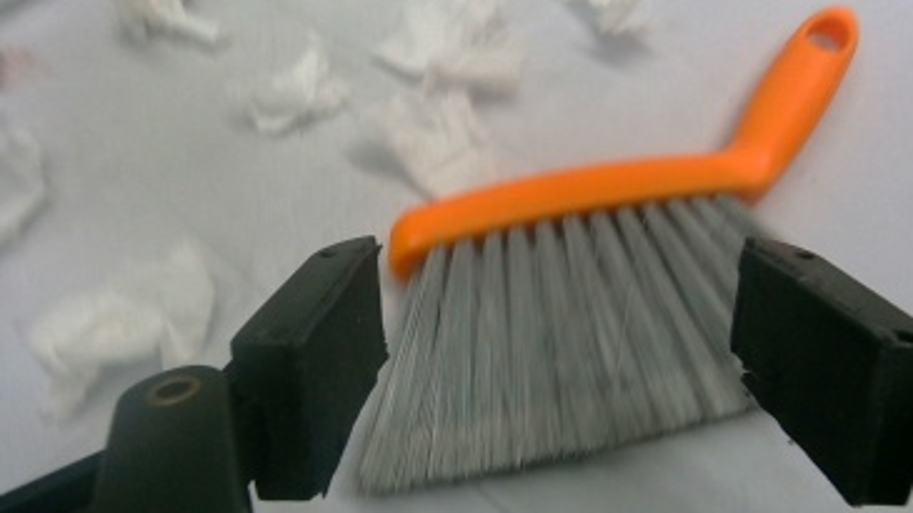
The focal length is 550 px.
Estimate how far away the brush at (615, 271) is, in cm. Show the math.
Physical span: about 7.7 cm
Endpoints: (567, 170), (690, 425)
Apparent span = sqrt((690 - 567)^2 + (425 - 170)^2) = 283 px
Distance = focal length * physical span / apparent span = 550 * 7.7 / 283 = 15.0 cm
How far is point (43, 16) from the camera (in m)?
0.23
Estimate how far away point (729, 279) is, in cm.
14.1
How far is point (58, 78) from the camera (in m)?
0.21
